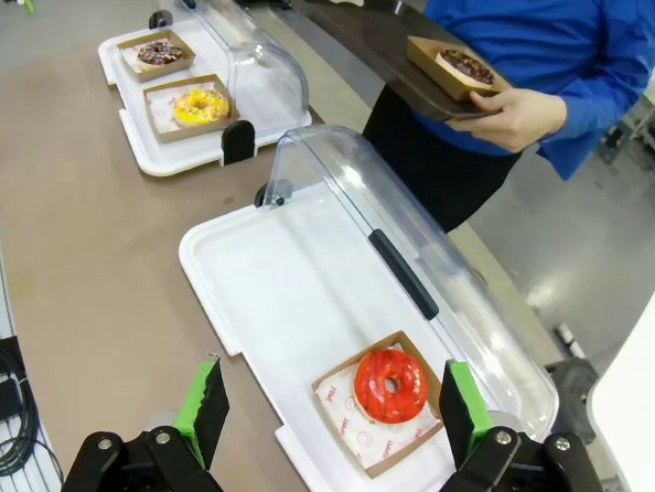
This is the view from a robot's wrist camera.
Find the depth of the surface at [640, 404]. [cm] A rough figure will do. about 58 cm
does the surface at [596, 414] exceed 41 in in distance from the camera no
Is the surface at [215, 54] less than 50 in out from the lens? yes
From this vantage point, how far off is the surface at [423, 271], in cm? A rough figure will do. about 35 cm
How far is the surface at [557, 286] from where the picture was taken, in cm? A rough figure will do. about 188 cm
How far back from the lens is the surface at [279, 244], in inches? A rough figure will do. about 22 in
